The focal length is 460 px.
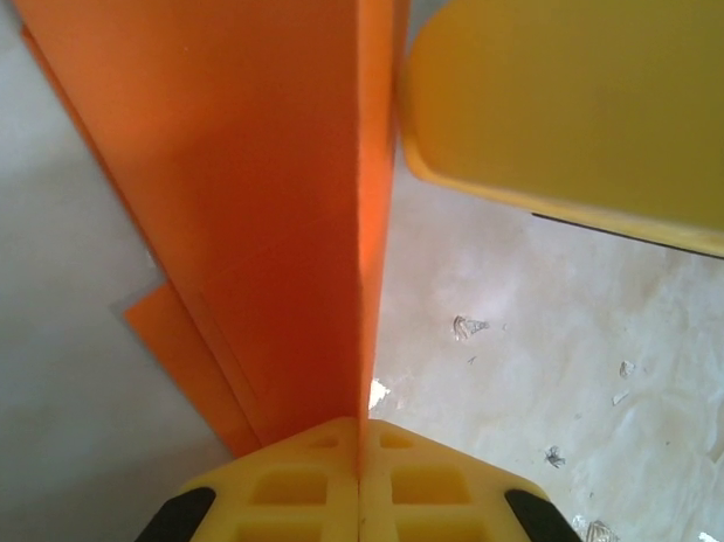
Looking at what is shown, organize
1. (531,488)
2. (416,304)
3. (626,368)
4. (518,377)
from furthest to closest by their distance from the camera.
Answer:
1. (626,368)
2. (518,377)
3. (416,304)
4. (531,488)

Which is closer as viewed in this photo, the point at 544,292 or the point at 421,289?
the point at 421,289

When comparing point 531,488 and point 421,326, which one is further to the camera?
point 421,326

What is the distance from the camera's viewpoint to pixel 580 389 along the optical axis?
5.70 inches

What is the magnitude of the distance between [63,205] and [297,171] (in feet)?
0.119

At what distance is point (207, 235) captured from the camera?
7.7 cm

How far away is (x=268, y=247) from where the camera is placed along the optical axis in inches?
3.18

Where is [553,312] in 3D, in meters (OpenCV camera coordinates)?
(0.057, 0.012, 0.136)

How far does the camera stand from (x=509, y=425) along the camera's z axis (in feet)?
0.413

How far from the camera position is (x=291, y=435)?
0.087 meters

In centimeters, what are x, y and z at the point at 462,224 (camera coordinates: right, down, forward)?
(2.5, -1.1, 11.5)

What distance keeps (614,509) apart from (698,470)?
0.068 metres

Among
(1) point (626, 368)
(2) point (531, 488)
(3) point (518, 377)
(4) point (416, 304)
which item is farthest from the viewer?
(1) point (626, 368)

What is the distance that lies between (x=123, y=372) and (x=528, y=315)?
102 millimetres

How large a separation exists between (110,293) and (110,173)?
19 millimetres

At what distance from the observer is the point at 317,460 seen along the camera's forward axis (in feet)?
0.234

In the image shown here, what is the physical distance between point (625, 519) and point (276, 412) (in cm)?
14.6

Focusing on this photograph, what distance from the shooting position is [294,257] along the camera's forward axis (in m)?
0.083

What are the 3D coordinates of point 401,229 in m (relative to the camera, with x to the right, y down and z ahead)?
(0.009, -0.009, 0.104)

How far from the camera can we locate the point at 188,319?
7.8 centimetres

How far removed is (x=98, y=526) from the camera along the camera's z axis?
2.80 inches

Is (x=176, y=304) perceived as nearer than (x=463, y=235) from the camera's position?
Yes

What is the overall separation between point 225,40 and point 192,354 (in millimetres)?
51
